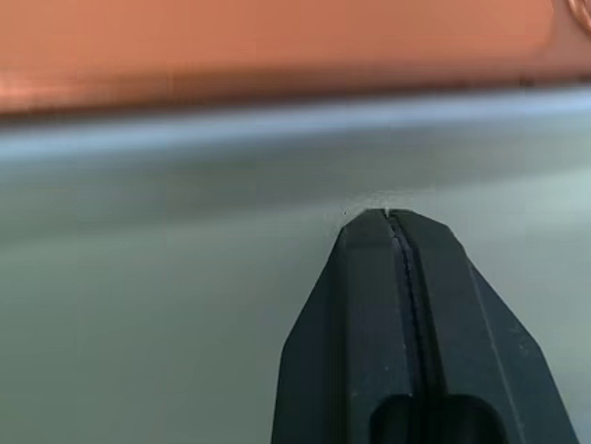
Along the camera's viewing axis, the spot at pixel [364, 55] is 3.4 inches out.
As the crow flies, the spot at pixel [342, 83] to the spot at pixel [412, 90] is 0.6 inches.
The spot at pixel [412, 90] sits 3.6 inches from the camera.
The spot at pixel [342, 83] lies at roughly 3.4 inches from the camera.
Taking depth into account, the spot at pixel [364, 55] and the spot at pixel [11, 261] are 2.5 inches apart.
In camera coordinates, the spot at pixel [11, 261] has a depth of 3.5 inches.
